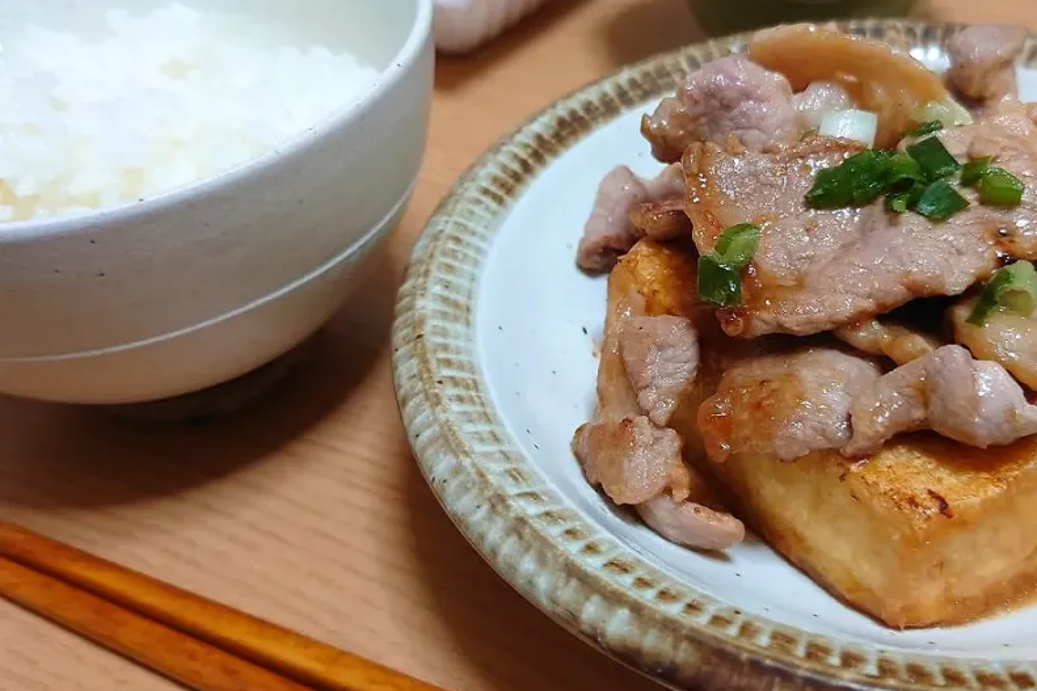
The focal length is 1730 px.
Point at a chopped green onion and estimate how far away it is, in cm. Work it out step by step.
Position in the image: (728, 265)
Opposite edges: (709, 304), (747, 222)
Span in the image = sqrt((747 - 709)^2 + (304 - 222)^2) = 90 px
Actual span ≈ 1.6 cm
Depth = focal length * actual span / span in the image = 1730 * 1.6 / 90 = 30.8 cm
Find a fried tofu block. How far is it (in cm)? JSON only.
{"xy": [900, 492], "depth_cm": 29.0}
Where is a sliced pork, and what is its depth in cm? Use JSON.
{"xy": [876, 239], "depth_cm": 30.5}
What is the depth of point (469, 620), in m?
0.315
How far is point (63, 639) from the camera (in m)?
0.317
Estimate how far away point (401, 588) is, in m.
0.322
